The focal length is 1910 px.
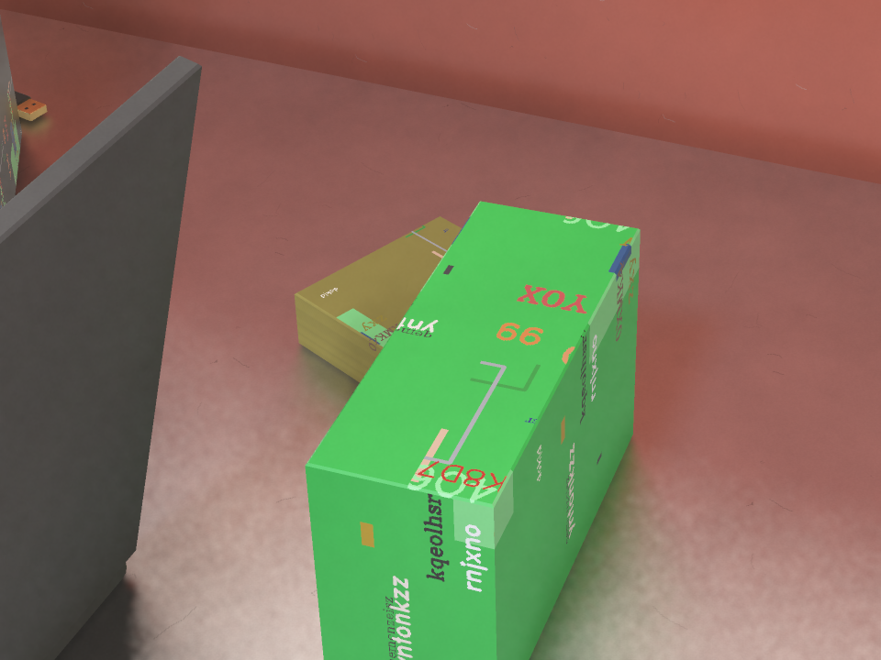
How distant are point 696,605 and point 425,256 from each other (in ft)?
0.708

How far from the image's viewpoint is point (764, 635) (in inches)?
26.69

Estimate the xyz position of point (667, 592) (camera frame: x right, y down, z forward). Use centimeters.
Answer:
(8.3, 9.6, 69.7)

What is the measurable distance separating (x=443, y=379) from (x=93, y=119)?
1.362 ft

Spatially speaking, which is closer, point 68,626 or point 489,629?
point 489,629

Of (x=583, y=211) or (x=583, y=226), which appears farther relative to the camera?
(x=583, y=211)

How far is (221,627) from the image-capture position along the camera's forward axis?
690mm

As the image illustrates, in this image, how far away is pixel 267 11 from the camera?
1038 mm

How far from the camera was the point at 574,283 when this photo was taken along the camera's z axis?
68.3 centimetres

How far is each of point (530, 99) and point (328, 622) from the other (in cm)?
42.1

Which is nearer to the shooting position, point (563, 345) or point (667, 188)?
point (563, 345)

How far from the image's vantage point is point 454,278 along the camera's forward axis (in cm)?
68.8

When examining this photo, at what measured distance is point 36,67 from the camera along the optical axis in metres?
1.040

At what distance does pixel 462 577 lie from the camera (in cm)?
61.1

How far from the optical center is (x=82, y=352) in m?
0.577

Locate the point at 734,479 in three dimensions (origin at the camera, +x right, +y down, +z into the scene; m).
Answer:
(0.115, 0.059, 0.746)

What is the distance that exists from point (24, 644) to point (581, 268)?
0.772 feet
